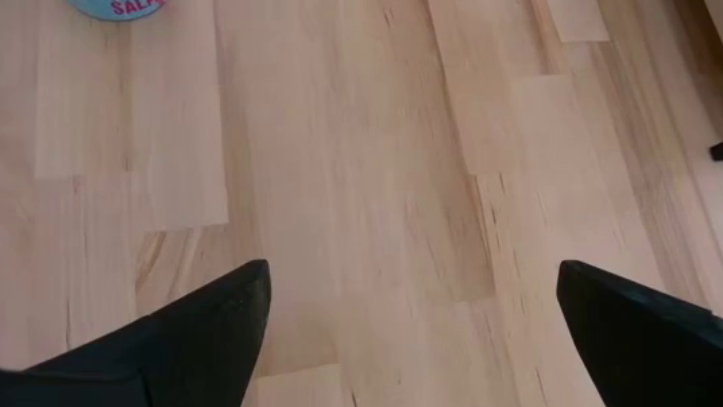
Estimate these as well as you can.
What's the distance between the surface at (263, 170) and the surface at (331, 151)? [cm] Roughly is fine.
About 4 cm.

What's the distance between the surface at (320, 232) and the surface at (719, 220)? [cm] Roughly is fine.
About 27 cm.

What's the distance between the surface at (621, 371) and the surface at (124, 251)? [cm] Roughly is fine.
About 22 cm.

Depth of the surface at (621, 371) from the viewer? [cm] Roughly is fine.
That's 8 cm.

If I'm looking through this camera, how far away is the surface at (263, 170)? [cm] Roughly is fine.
24 cm.

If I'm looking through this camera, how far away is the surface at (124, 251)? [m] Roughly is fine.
It's about 0.22 m away.

